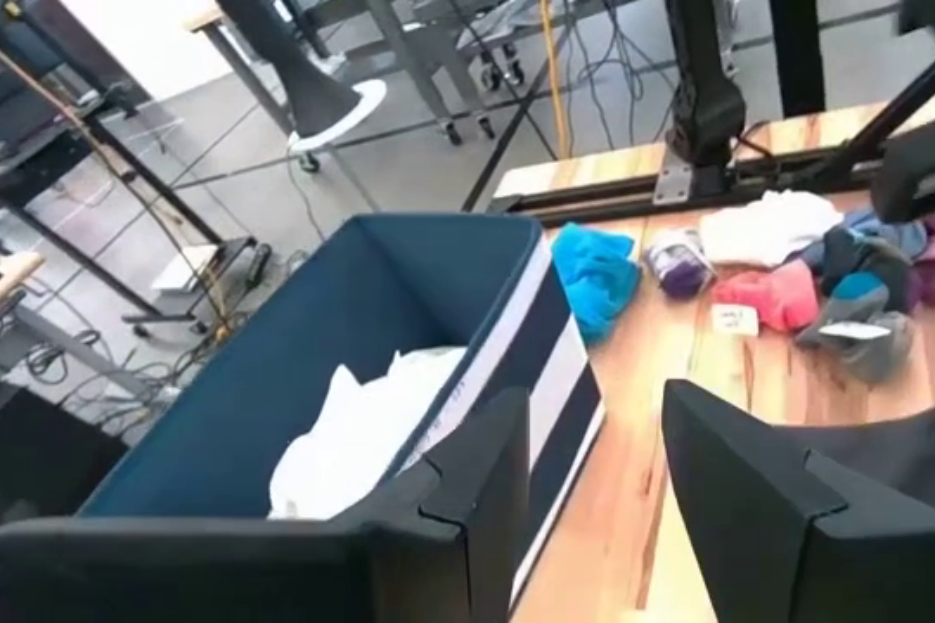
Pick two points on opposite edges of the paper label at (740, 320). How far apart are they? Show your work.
True size: about 4.8 cm
Endpoints: (712, 320), (757, 320)
Size in the image = 757 - 712 = 45 px
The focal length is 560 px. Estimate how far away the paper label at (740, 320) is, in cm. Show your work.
Distance = focal length * true size / size in the image = 560 * 4.8 / 45 = 59.7 cm
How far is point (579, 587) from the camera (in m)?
0.509
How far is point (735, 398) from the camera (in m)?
0.572
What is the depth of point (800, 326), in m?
0.566
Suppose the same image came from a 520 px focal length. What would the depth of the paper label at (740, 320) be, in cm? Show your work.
Distance = focal length * true size / size in the image = 520 * 4.8 / 45 = 55.5 cm
